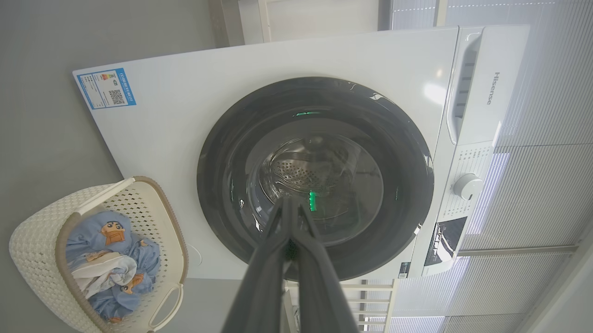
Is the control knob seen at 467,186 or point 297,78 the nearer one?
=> The closer one is point 297,78.
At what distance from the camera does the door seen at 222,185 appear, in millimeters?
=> 480 millimeters.
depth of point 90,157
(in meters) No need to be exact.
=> 0.47 meters from the camera.
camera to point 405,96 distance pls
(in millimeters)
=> Approximately 402 millimeters.
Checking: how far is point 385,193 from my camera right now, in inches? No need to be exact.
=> Around 19 inches.
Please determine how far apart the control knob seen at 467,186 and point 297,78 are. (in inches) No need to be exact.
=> They're about 16 inches apart.
